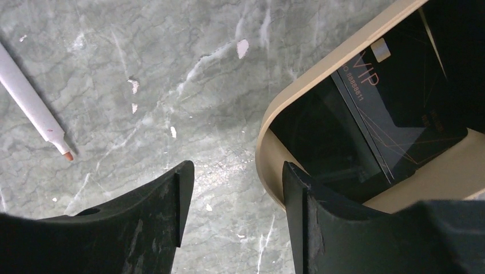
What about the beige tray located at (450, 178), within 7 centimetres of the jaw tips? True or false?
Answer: False.
